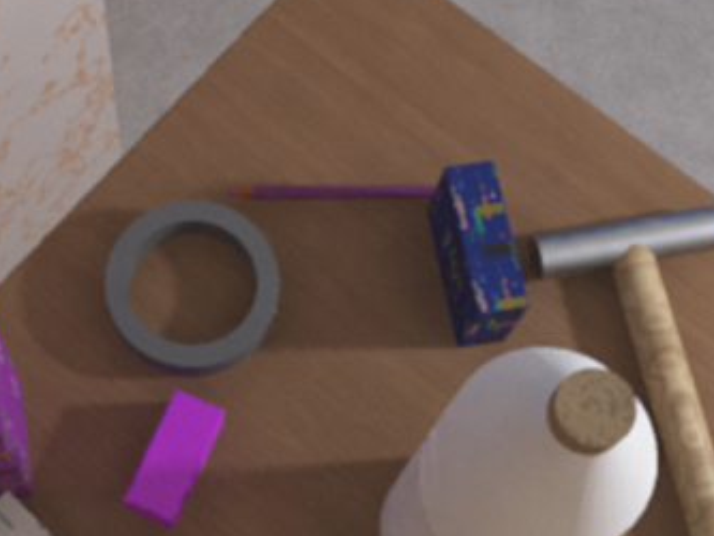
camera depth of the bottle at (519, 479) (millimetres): 620
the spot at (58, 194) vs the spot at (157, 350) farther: spot at (58, 194)
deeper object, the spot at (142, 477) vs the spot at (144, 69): spot at (144, 69)
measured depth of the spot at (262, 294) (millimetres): 884
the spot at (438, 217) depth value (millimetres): 905
